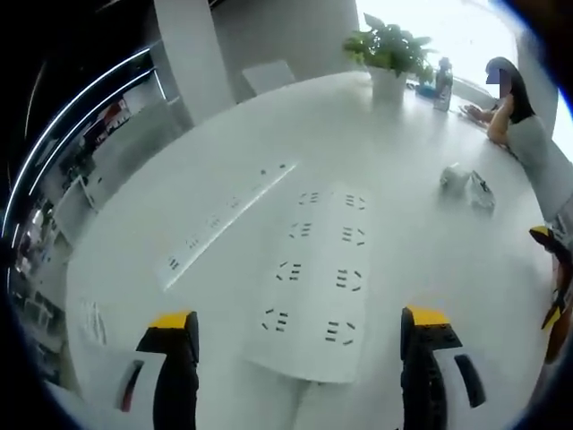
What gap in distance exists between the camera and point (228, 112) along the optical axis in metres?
0.636

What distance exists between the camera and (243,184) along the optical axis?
29.7cm

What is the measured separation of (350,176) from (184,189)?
1.010 feet

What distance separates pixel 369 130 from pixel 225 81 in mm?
2484

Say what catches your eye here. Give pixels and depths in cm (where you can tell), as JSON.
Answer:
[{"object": "wide white power strip", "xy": [313, 269], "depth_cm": 16.0}, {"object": "potted plant", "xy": [390, 50]}, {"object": "person", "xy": [520, 125]}, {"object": "long narrow white socket strip", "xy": [223, 215], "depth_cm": 26.1}, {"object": "white desk", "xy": [412, 251], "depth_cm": 18.2}, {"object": "bottle", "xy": [443, 80]}]

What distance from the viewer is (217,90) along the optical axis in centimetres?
187.5

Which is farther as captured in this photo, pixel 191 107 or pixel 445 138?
pixel 191 107

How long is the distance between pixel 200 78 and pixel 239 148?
236.4cm

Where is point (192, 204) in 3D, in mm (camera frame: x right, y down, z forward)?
(-177, -37, 292)

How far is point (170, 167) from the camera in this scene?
1.368 ft

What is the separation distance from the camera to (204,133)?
0.521 meters

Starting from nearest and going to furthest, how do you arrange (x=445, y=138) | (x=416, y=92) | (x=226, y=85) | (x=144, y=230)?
1. (x=144, y=230)
2. (x=445, y=138)
3. (x=416, y=92)
4. (x=226, y=85)

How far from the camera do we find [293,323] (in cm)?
13.2

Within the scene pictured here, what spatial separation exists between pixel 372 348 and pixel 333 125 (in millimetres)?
427

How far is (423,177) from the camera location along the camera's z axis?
24.8 centimetres

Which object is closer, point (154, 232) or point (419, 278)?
point (419, 278)

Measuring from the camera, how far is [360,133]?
0.353m

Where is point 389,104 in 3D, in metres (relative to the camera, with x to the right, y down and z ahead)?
(0.323, -0.412, 0.486)
